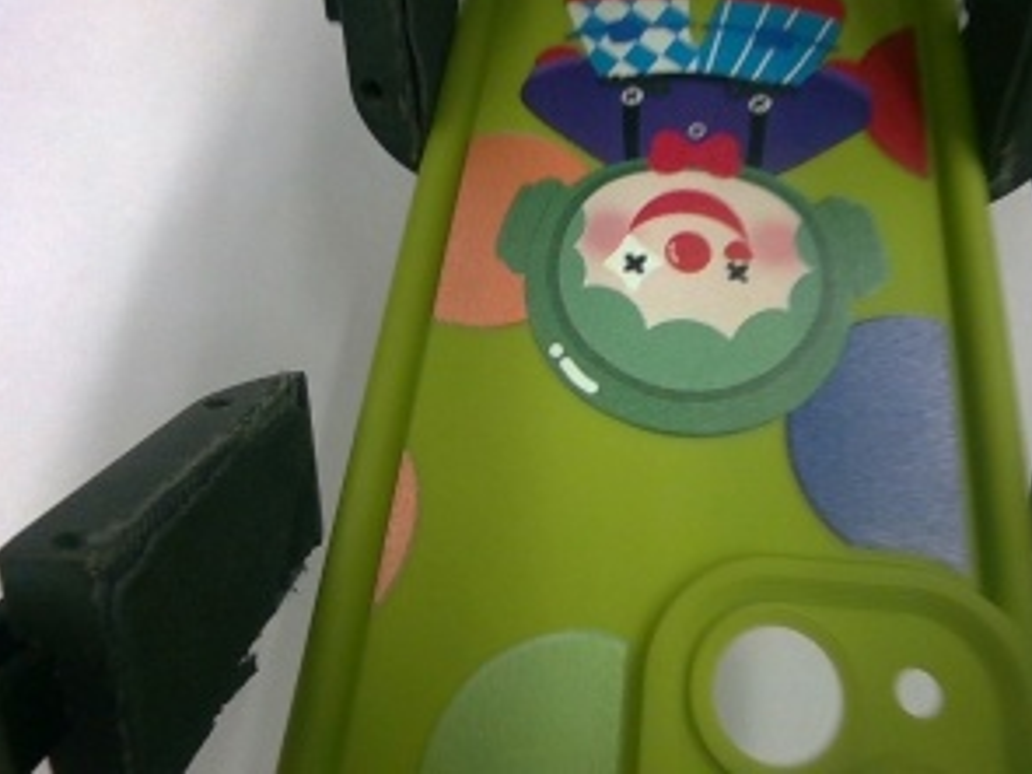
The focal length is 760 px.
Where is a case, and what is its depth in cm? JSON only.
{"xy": [687, 460], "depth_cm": 8.0}
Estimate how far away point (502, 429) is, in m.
0.08
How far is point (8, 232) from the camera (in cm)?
18.0
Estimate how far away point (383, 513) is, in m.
0.08
